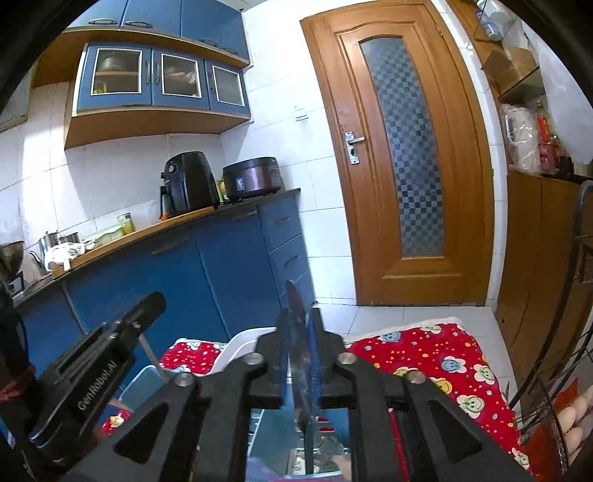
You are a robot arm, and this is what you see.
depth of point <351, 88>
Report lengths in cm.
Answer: 94
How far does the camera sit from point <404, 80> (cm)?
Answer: 81
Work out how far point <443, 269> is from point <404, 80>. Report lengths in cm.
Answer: 106
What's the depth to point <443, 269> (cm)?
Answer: 109
